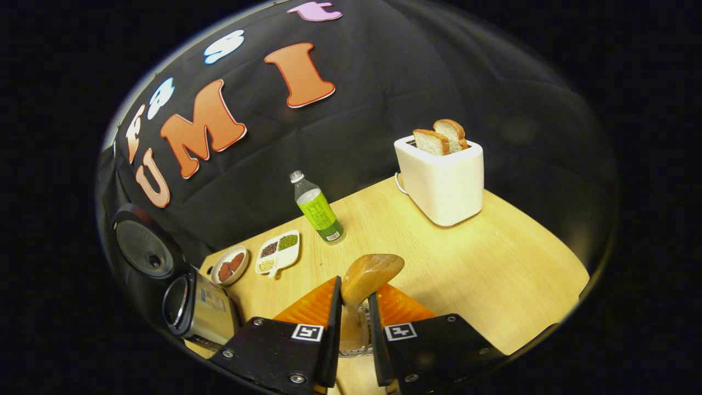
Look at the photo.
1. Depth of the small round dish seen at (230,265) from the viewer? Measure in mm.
470 millimeters
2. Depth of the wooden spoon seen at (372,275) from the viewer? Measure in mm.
107 millimeters
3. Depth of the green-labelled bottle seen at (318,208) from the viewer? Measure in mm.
360 millimeters
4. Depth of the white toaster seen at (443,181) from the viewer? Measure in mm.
255 millimeters
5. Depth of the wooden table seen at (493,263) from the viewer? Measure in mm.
204 millimeters
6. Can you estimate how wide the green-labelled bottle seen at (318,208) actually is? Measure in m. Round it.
0.06 meters
